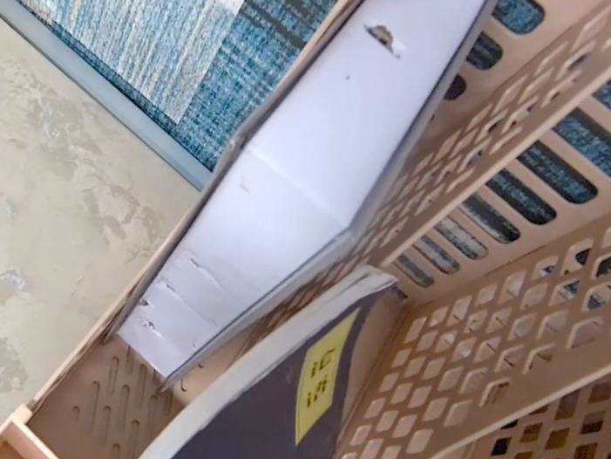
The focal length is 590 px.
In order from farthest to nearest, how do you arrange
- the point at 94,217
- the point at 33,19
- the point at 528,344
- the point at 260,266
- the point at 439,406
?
the point at 33,19 → the point at 94,217 → the point at 439,406 → the point at 528,344 → the point at 260,266

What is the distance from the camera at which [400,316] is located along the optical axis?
0.478 m

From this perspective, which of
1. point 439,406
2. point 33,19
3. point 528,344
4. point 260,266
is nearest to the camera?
point 260,266

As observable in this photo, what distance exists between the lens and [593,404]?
409 millimetres

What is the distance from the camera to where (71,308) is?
0.356 m

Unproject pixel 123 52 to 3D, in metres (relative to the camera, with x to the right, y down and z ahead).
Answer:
(-0.144, -0.131, 0.444)

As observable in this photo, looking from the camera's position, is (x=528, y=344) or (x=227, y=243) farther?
(x=528, y=344)

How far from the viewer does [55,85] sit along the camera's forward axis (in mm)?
414

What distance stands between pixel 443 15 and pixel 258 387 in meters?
0.161

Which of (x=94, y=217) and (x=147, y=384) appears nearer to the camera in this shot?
(x=147, y=384)

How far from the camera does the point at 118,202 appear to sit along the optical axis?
40.3 cm

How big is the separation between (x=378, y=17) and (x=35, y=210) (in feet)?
0.809

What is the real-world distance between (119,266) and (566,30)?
268 millimetres

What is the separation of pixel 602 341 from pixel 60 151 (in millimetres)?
323

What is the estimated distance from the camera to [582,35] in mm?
284

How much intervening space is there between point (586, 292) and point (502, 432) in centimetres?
16.4

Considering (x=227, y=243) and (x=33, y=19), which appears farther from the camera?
(x=33, y=19)

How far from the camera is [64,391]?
0.331 m

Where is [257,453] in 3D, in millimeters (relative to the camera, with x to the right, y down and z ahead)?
(-24, 93, 268)

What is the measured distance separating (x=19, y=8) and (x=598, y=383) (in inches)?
18.70

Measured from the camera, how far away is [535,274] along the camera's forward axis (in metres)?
0.374

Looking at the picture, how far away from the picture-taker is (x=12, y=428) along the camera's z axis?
23.8 centimetres

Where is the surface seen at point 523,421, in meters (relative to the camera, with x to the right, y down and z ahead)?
(0.131, 0.117, 0.443)
